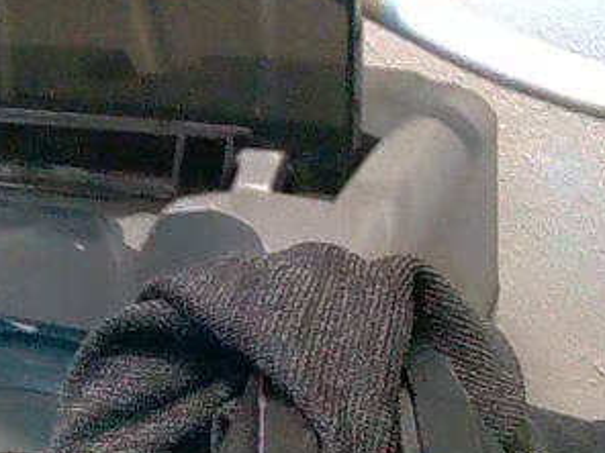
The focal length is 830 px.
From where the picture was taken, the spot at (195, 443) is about 10 centimetres away.
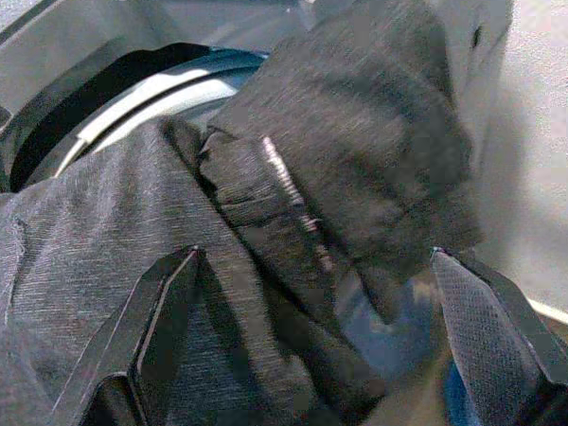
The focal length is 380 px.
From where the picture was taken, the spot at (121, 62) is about 50 centimetres away.
